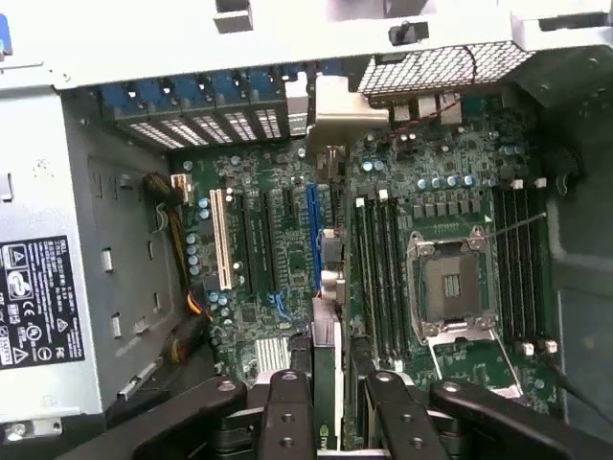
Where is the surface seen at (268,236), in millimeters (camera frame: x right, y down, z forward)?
(-32, 1, 330)

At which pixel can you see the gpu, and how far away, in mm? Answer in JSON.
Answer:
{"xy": [326, 355], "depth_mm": 136}

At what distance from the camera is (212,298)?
1.074 feet

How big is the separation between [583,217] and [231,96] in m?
0.28

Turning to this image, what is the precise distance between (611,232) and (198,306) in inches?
12.31

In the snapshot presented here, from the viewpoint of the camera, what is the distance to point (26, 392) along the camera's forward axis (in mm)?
188

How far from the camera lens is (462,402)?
9.3cm

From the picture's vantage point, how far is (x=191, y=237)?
1.068 feet

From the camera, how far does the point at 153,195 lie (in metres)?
0.27

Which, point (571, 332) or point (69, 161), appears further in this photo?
point (571, 332)

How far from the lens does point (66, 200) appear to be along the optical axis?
7.36 inches

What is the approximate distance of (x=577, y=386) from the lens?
0.32 meters

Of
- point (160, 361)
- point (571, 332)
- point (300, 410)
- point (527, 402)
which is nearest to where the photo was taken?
point (300, 410)

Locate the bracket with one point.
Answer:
(336, 109)

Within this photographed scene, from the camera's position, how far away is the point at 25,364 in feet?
0.62

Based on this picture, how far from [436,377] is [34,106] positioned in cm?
35.2

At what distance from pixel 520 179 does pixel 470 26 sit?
0.17 m

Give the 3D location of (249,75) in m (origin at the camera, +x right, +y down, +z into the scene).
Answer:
(-0.031, -0.087, 0.205)
